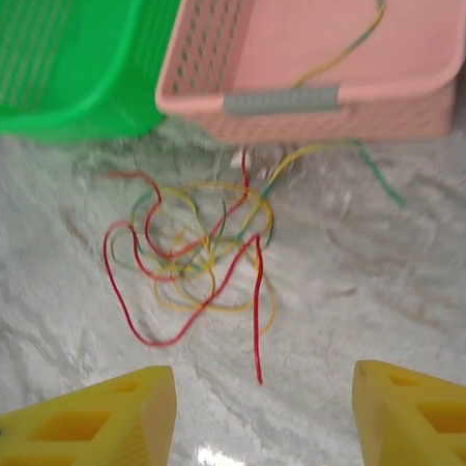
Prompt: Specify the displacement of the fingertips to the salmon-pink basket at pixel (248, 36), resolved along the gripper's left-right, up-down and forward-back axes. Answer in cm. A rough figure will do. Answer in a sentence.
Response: I'd say 1 cm to the left, 7 cm up and 36 cm forward.

